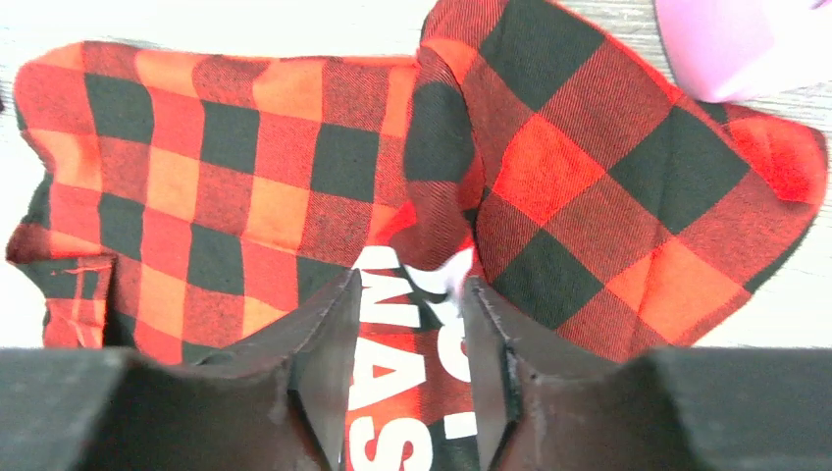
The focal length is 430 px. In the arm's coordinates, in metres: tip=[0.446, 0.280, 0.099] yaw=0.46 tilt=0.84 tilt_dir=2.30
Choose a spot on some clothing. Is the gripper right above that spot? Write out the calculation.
Clothing: pixel (506, 156)
Spot straight below the gripper: (423, 276)
Gap right in the picture ≈ 0.028 m
Gap up in the picture ≈ 0.048 m
Picture right, in the arm's axes = (cos(yaw), sin(yaw)) = (cos(0.46), sin(0.46)) = (0.896, 0.444)
Picture up, in the arm's axes = (-sin(yaw), cos(yaw)) = (-0.444, 0.896)
Move = gap right × picture right + gap up × picture up = 0.028 × (0.896, 0.444) + 0.048 × (-0.444, 0.896) = (0.004, 0.055) m
Goal = tip + move = (0.446, 0.280) + (0.004, 0.055) = (0.450, 0.335) m
Distance to move = √(0.004² + 0.055²) = 0.055 m
Lined up (within 0.02 m)? 0.055 ≥ 0.02, so no
